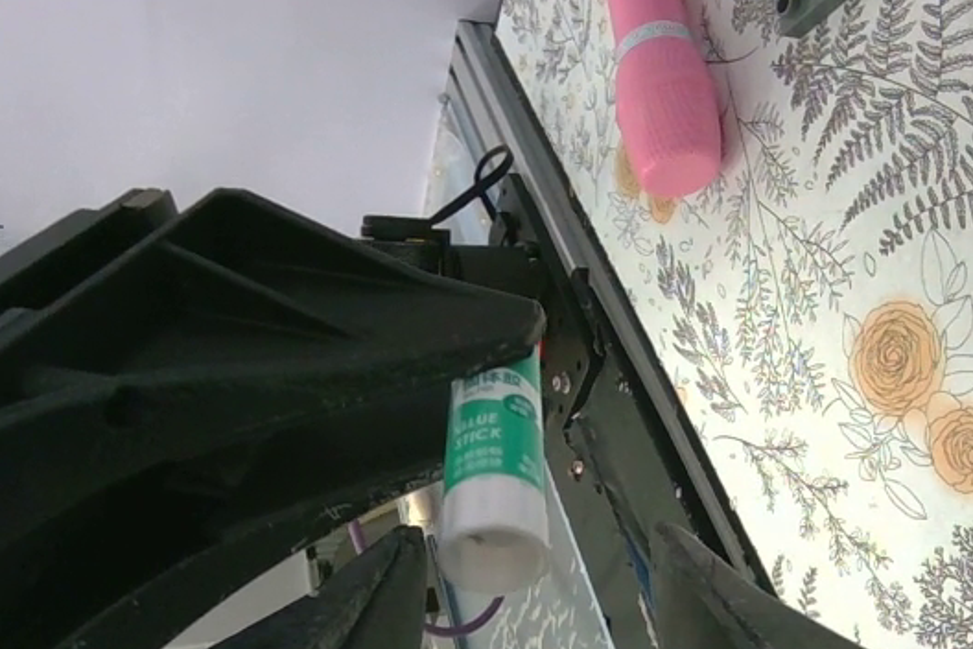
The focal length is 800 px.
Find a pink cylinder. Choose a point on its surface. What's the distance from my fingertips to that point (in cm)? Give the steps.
Where the fingertips would meet: pixel (537, 536), depth: about 14.9 cm
Pink cylinder: pixel (668, 102), depth: about 33.7 cm
Ahead = object depth - fingertip depth = 33.7 - 14.9 = 18.8 cm
Right of the fingertips: about 5.4 cm
Down from the fingertips: about -16.1 cm
Total distance = sqrt(ahead^2 + right^2 + down^2) = sqrt(18.8^2 + 5.4^2 + (-16.1)^2) = 25.3 cm
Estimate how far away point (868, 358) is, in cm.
28.7
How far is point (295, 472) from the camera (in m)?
0.17
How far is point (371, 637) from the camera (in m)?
0.10
